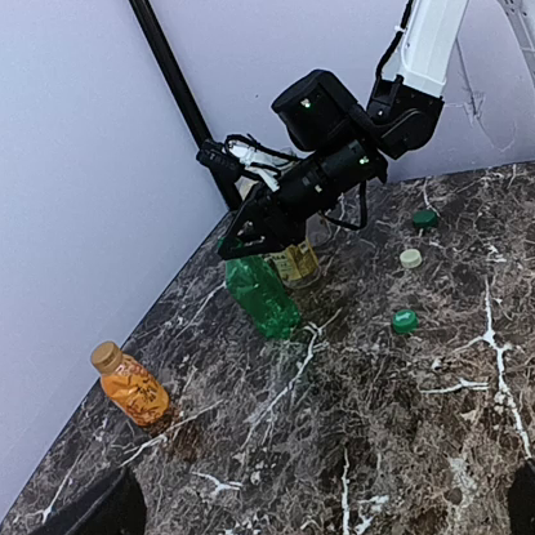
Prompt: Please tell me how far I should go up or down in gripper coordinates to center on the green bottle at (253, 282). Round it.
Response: Down 15 cm

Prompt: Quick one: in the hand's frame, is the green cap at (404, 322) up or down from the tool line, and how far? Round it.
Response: Down 19 cm

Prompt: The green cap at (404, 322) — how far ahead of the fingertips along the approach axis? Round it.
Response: 37 cm

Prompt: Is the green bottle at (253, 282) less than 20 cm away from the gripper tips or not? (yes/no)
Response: No

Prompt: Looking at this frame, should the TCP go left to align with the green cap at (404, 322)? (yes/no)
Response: No

